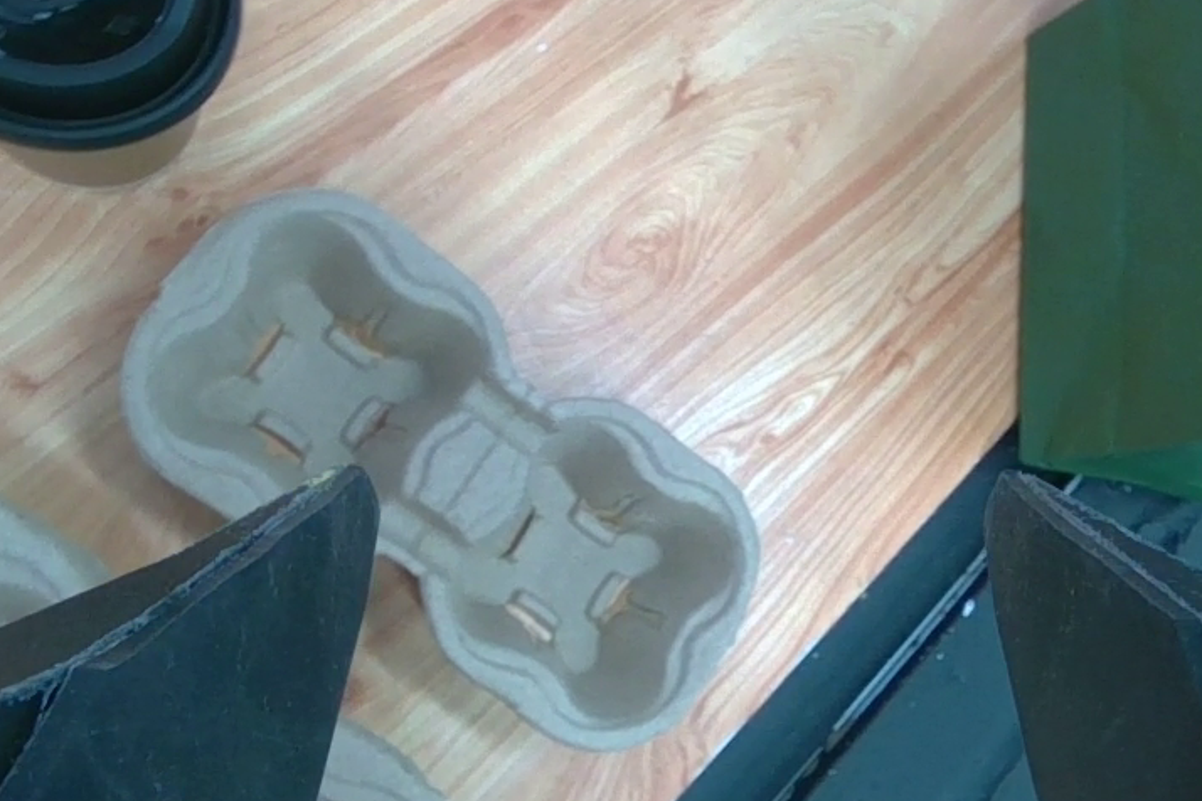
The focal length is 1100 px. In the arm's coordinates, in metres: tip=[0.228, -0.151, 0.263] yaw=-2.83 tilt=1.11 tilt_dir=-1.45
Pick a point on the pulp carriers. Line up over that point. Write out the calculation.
Pulp carriers: pixel (670, 710)
Where the gripper would land: (438, 548)
Error right in the picture ≈ 0.079 m
Error up in the picture ≈ -0.052 m
Picture right, in the arm's axes = (cos(yaw), sin(yaw)) = (cos(-2.83), sin(-2.83)) = (-0.952, -0.307)
Picture up, in the arm's axes = (-sin(yaw), cos(yaw)) = (0.307, -0.952)
Move = error right · picture right + error up · picture up = 0.079 · (-0.952, -0.307) + (-0.052) · (0.307, -0.952) = (-0.091, 0.025) m
Target = tip + move = (0.228, -0.151) + (-0.091, 0.025) = (0.137, -0.126) m
Distance to move = √((-0.091)² + 0.025²) = 0.094 m
Lined up already (within 0.02 m)? 0.094 ≥ 0.02, so no
